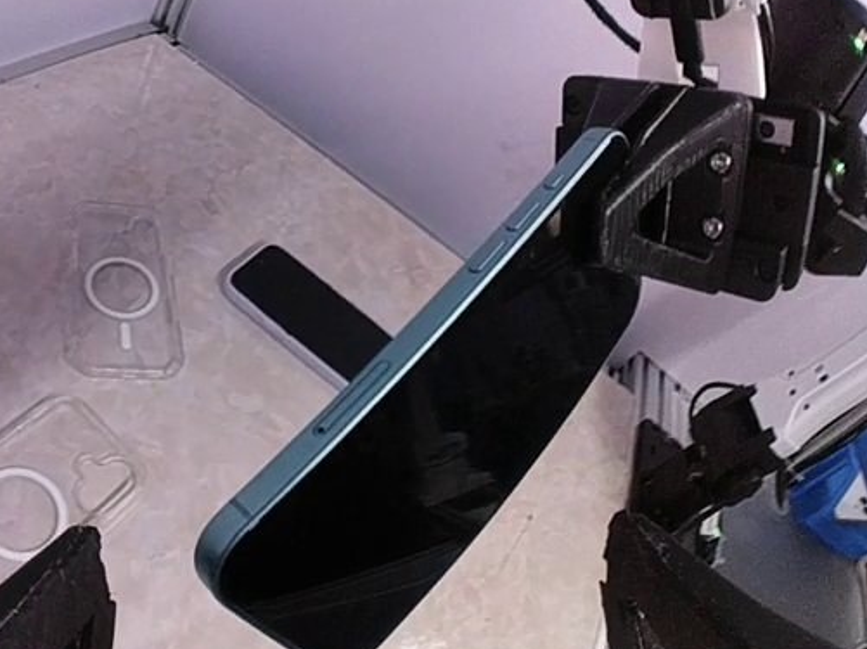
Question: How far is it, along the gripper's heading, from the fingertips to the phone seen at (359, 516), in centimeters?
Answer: 1.4

